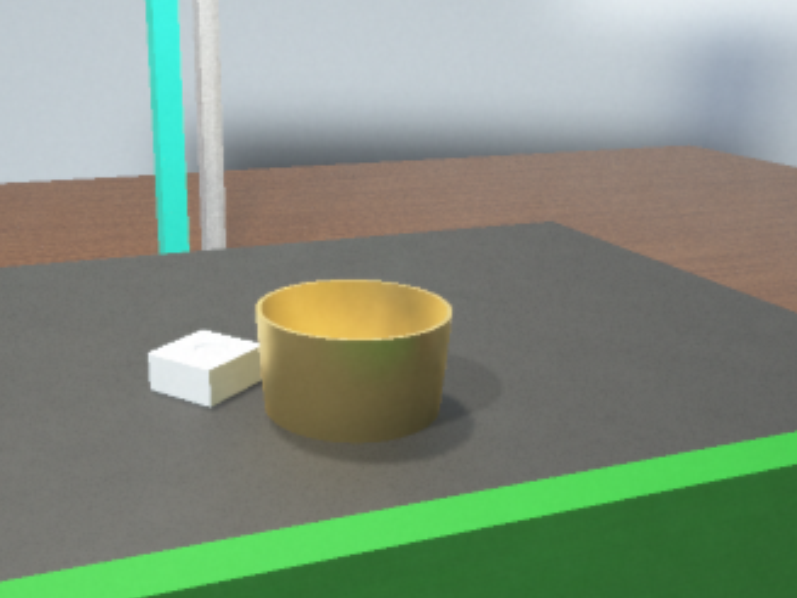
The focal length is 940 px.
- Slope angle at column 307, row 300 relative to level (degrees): 87
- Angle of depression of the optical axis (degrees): 17
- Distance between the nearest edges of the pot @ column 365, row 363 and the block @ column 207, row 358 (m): 0.02
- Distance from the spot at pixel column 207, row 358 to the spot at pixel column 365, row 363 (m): 0.16
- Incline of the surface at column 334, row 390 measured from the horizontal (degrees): 86
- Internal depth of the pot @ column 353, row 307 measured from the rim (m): 0.08
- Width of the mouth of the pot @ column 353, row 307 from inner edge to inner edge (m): 0.15
